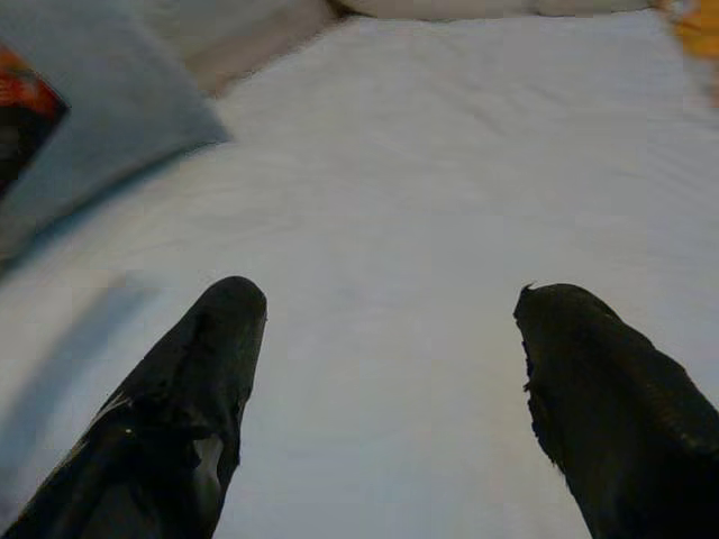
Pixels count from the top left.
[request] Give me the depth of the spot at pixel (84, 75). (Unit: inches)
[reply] 17.4 in
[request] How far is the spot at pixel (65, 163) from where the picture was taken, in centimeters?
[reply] 43.3 cm
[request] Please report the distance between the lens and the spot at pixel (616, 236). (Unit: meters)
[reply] 0.386 m
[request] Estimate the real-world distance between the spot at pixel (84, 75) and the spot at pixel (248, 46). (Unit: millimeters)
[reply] 475 mm
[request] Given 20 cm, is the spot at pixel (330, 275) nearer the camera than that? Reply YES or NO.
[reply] NO
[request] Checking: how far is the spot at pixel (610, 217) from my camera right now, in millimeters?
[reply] 407 mm
